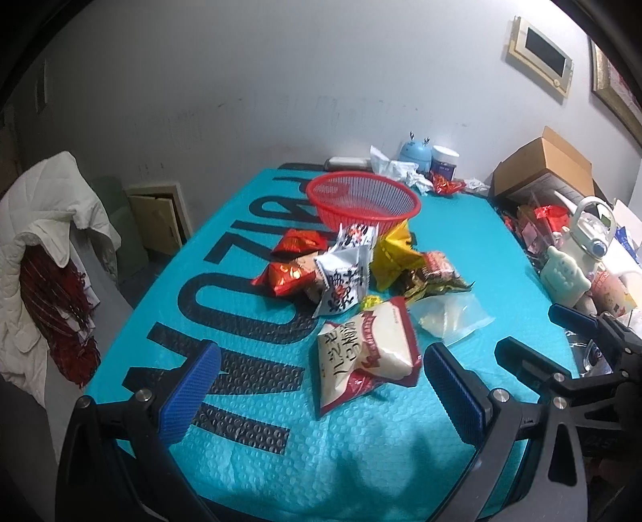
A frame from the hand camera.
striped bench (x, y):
not in frame
camera depth of the desk @ (461, 249) (mm):
358
the point at (139, 362) distance from viewpoint (mm):
190
